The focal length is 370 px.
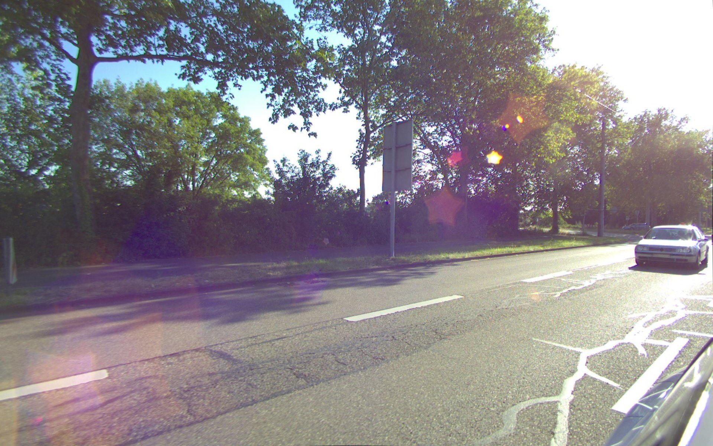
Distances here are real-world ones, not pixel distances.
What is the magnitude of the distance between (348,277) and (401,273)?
1667mm

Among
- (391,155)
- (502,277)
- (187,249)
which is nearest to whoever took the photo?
(502,277)

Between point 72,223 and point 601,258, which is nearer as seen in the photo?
point 72,223

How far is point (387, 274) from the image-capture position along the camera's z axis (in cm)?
1008

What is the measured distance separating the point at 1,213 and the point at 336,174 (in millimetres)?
13947

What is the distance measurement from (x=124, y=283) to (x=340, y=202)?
13.9m

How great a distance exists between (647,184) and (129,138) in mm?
66091

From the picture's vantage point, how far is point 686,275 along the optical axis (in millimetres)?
10246

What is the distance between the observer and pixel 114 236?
1092cm

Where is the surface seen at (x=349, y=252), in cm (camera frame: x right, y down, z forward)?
(-11, 131, 1498)

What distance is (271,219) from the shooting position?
50.0ft

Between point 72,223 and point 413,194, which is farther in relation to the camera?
point 413,194

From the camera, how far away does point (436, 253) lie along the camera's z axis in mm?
14149

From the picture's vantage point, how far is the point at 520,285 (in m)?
8.47

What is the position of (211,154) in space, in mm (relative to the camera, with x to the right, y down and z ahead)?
(-20198, -8871, 53226)

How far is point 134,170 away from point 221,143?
45410mm

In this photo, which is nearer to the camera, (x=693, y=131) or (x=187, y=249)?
(x=187, y=249)

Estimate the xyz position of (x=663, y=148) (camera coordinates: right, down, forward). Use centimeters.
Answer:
(4084, -889, 4832)

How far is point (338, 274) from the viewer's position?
32.4 ft

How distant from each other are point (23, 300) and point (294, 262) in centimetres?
637

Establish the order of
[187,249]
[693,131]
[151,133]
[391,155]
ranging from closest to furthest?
[187,249], [391,155], [151,133], [693,131]

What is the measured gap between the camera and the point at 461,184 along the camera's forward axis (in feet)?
95.0

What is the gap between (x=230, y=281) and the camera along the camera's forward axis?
8069 mm
